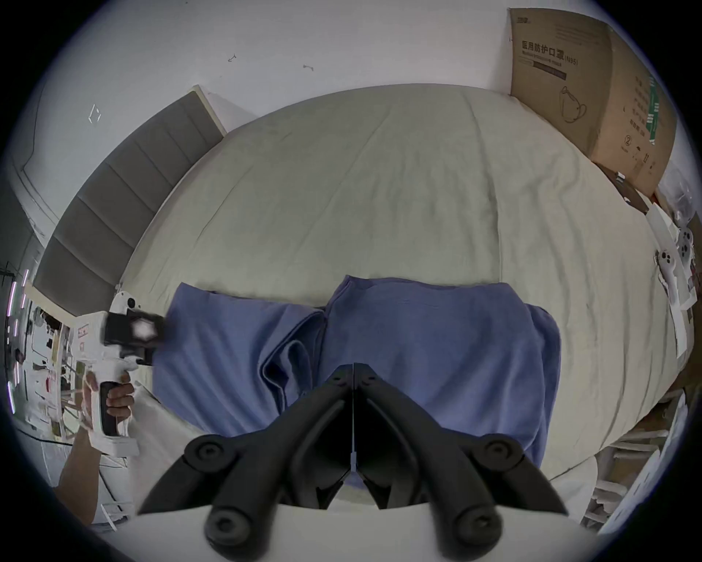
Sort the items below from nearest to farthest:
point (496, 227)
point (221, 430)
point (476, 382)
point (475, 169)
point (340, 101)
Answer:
point (476, 382) → point (221, 430) → point (496, 227) → point (475, 169) → point (340, 101)

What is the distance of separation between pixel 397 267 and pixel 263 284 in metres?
0.156

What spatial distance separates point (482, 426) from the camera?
117 mm

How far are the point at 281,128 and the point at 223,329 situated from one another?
64.2 centimetres

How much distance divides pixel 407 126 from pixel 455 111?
190 mm

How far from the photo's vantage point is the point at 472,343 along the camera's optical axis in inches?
5.92

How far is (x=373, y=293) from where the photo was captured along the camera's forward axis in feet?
0.635

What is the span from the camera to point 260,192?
34.1cm

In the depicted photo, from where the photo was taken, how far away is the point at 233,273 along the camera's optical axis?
0.850 ft

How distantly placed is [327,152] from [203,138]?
2.945ft

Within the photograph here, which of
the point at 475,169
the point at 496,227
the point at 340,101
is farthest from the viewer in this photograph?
the point at 340,101

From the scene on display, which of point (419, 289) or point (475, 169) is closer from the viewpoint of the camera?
point (419, 289)

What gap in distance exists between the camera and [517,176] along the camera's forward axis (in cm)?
23.1

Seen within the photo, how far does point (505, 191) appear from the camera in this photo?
0.222 meters

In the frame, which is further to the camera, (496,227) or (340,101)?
(340,101)

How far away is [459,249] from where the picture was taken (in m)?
0.199

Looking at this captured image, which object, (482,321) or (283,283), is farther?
(283,283)

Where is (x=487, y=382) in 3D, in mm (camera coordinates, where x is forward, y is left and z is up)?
(132, -110, -82)

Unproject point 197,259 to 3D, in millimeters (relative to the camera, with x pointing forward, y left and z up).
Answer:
(301, 271, 38)

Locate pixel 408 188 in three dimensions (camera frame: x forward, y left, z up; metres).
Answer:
(0.257, -0.078, 0.126)

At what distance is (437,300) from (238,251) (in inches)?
10.68

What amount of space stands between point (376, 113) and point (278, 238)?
440 mm

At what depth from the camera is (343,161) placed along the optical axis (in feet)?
1.059
